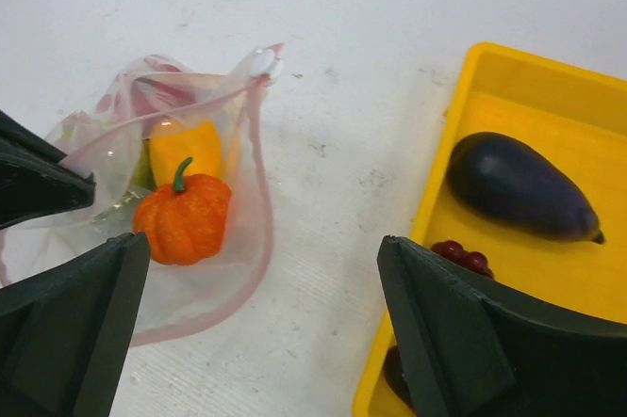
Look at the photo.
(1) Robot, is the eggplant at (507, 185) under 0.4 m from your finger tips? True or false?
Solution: true
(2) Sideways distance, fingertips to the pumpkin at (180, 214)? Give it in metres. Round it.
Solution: left: 0.06
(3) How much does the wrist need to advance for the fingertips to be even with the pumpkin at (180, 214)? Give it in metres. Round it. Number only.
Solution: 0.10
